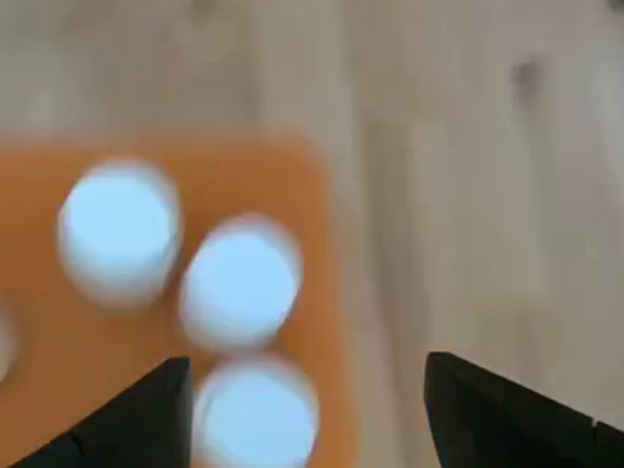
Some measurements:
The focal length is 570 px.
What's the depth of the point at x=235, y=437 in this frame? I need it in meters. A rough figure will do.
0.16 meters
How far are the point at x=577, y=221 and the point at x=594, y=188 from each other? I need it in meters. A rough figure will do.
0.02 meters
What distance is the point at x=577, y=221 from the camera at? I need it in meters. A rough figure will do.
0.30 meters
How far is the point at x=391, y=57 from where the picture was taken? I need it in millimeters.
294 millimeters
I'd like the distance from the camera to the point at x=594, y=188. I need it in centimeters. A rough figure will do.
31 centimeters
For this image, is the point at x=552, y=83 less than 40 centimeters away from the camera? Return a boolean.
true
